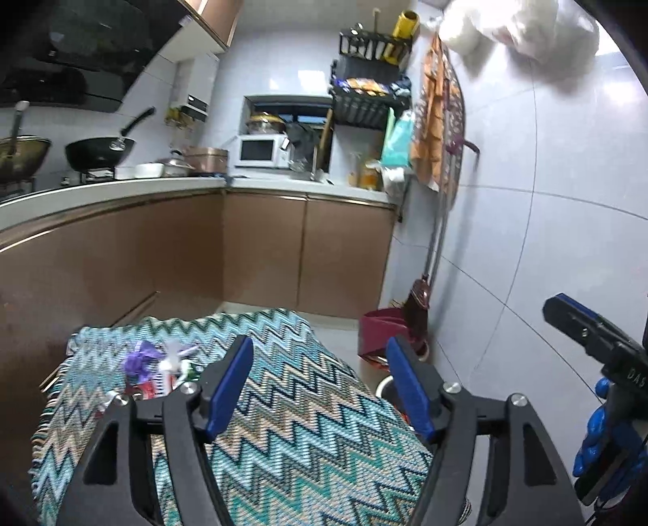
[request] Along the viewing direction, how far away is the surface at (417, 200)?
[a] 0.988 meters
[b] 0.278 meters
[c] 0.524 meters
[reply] a
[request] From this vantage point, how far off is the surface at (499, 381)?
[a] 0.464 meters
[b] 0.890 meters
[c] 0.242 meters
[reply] a
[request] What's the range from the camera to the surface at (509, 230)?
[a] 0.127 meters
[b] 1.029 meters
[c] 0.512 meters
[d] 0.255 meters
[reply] c
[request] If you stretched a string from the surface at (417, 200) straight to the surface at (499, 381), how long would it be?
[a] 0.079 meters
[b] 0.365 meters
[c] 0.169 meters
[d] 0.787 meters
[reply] d
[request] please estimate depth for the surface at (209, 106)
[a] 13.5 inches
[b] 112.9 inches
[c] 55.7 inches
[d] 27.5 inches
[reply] c
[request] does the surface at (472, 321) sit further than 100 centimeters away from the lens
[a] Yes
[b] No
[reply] b
